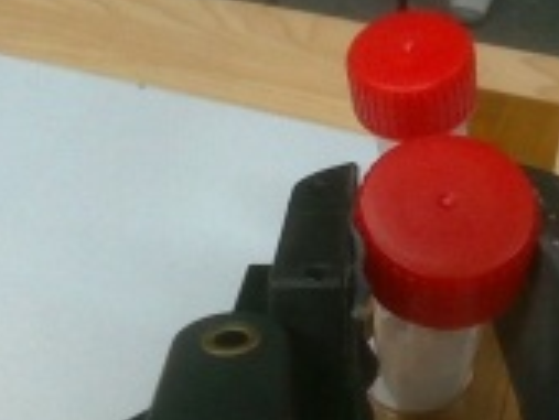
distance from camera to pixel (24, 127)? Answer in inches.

12.3 inches

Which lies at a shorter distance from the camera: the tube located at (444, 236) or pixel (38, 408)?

The tube located at (444, 236)

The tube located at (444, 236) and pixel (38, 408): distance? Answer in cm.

18.3 centimetres

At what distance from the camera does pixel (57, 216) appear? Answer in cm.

27.8 centimetres

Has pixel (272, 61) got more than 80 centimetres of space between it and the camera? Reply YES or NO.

NO

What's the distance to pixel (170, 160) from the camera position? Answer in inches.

11.4 inches

